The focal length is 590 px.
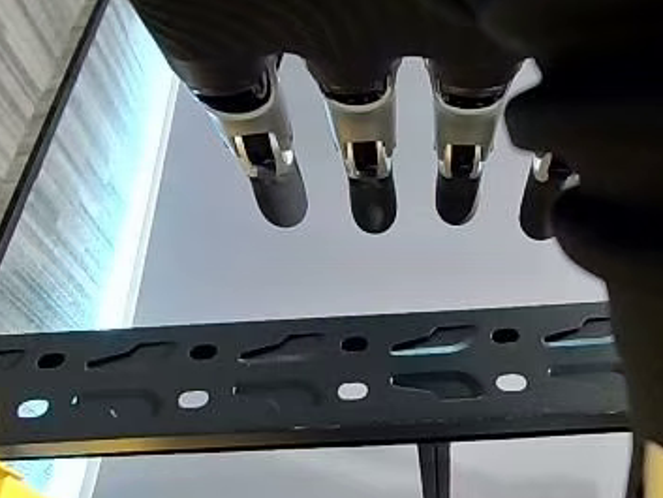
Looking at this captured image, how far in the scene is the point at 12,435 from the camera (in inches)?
8.26

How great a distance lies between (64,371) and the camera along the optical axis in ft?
0.739

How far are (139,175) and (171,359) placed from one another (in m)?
1.256

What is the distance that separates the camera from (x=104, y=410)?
0.699ft

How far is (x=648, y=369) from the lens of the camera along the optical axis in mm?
59

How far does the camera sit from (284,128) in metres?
0.159

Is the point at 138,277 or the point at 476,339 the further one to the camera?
the point at 138,277

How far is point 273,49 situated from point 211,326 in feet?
0.519

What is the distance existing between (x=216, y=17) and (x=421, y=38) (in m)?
0.028

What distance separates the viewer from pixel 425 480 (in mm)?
266

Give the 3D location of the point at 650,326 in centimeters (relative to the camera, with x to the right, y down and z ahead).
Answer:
(3.2, 0.8, 5.6)

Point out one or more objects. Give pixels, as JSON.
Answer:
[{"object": "black perforated rack post", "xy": [254, 384]}]

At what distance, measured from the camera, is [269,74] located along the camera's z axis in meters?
0.135

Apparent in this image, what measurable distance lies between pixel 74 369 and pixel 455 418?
0.465 ft

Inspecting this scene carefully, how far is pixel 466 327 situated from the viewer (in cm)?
22.5

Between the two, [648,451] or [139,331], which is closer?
[648,451]

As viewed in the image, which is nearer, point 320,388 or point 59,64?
point 320,388

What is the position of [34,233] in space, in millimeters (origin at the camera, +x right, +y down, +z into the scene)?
(-495, -17, 1079)
